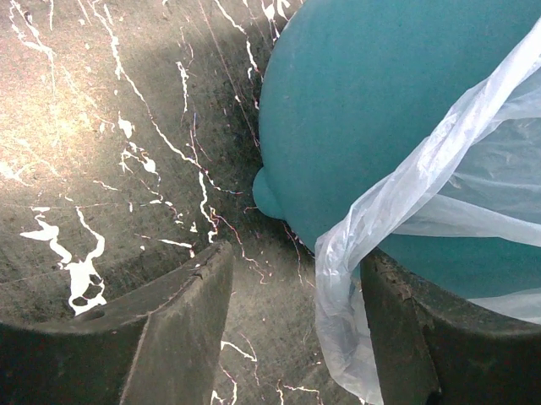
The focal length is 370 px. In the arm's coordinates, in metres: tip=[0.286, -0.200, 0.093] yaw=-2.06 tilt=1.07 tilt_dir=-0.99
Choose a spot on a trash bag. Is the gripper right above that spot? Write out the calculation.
Trash bag: at (535, 170)
Where the gripper would land: (202, 236)
Error right in the image ≈ 0.019 m
Error up in the image ≈ 0.027 m
Image right, in the arm's axes = (cos(yaw), sin(yaw)) = (cos(-2.06), sin(-2.06)) = (-0.470, -0.883)
Image up, in the arm's axes = (-sin(yaw), cos(yaw)) = (0.883, -0.470)
Move = error right × image right + error up × image up = 0.019 × (-0.470, -0.883) + 0.027 × (0.883, -0.470) = (0.015, -0.029) m
Target = tip + move = (0.286, -0.200) + (0.015, -0.029) = (0.301, -0.229) m
Distance to move = √(0.015² + (-0.029)²) = 0.033 m
Lined up (within 0.02 m)? 0.033 ≥ 0.02, so no
